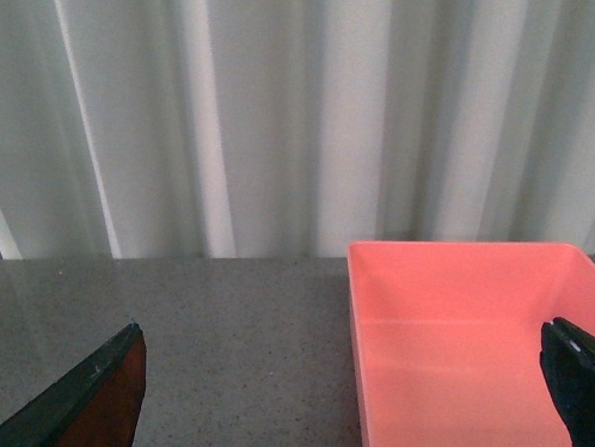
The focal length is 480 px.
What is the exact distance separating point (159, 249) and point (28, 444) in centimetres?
64.0

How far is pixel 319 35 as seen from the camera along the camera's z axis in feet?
1.755

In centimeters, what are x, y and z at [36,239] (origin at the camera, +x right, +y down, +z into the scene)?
(-36.7, 2.3, 66.3)

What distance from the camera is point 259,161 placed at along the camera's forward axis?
611 millimetres

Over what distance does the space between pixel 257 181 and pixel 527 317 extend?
0.361 m

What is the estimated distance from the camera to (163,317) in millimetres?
554

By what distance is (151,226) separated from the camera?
66.0cm

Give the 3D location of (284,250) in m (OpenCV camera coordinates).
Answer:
(-0.018, 0.039, 0.689)

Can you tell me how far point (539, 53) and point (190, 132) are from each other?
42.4 centimetres

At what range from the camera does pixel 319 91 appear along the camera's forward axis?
1.859 feet

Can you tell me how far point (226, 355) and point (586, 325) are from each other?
357 millimetres

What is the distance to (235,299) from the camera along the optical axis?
58.2cm

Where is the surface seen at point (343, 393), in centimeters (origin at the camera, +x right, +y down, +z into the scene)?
(4.3, 16.1, 44.8)

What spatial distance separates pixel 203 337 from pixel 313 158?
26.0cm

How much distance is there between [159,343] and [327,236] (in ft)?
0.880

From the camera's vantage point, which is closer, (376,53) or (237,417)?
(237,417)

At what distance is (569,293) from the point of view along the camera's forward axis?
491 mm

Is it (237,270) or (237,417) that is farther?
(237,270)

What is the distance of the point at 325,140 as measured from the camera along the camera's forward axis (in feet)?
1.950

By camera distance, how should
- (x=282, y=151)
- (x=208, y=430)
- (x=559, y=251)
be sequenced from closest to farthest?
(x=208, y=430)
(x=559, y=251)
(x=282, y=151)

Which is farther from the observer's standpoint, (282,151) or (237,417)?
(282,151)

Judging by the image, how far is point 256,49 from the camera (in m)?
0.543

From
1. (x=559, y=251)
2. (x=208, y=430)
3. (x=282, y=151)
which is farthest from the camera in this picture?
(x=282, y=151)
